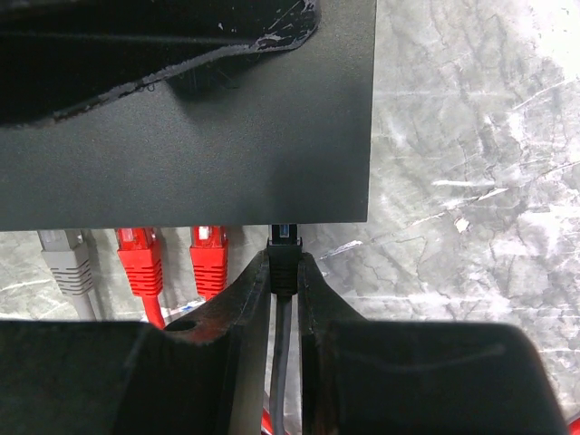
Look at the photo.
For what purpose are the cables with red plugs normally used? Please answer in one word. Networking
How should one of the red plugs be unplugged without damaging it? Grip the plug itself, press its release latch, and pull it straight out without tugging on the cable.
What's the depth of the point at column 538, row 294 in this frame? 0.159 meters
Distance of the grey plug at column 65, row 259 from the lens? 0.139 meters
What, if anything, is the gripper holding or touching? A black cable plug
